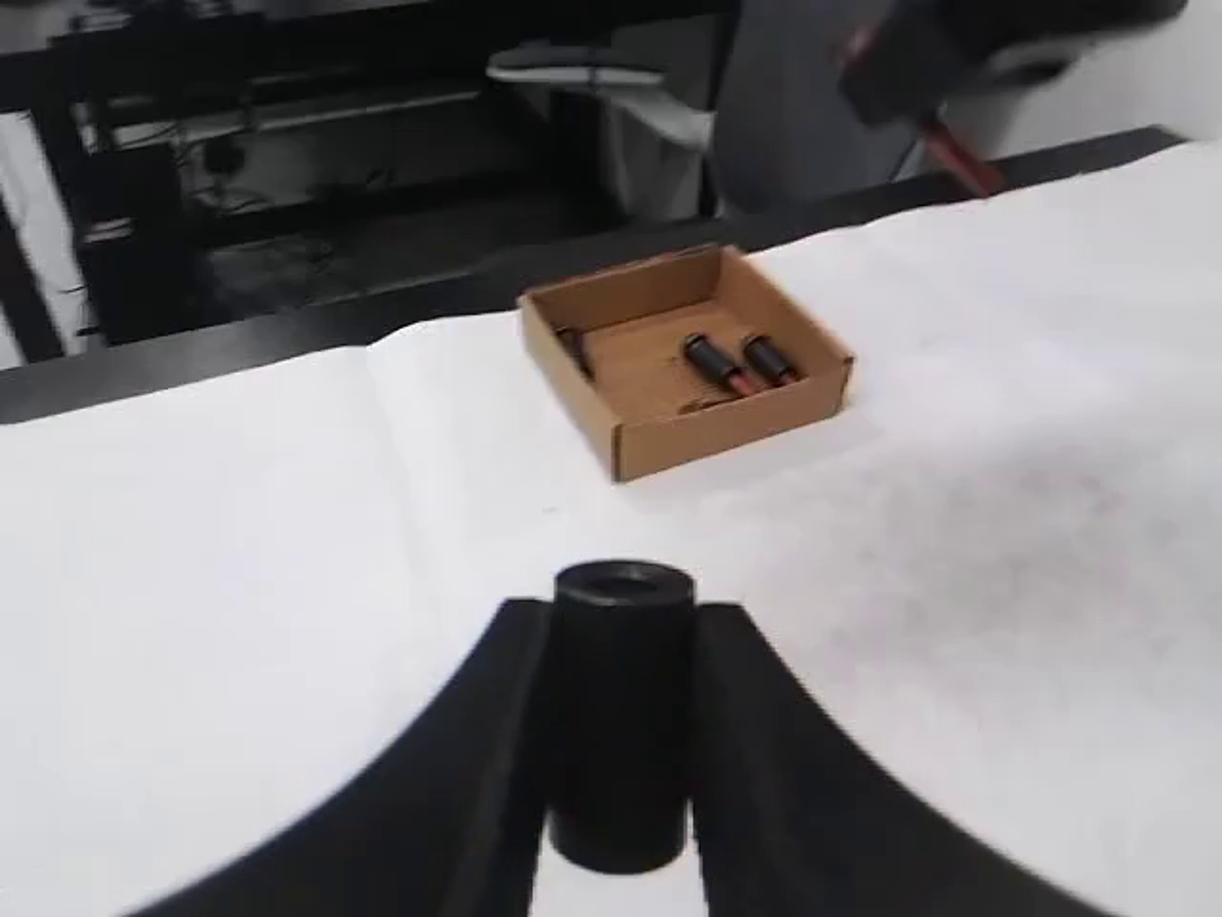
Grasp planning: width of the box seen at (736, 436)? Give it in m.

Approximately 0.164 meters.

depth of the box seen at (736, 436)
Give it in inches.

Approximately 21.2 inches.

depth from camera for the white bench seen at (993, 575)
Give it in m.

Approximately 0.468 meters.

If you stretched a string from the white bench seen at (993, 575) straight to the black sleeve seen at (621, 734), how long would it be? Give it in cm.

Approximately 40.9 centimeters.

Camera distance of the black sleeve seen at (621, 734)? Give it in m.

Approximately 0.107 meters.

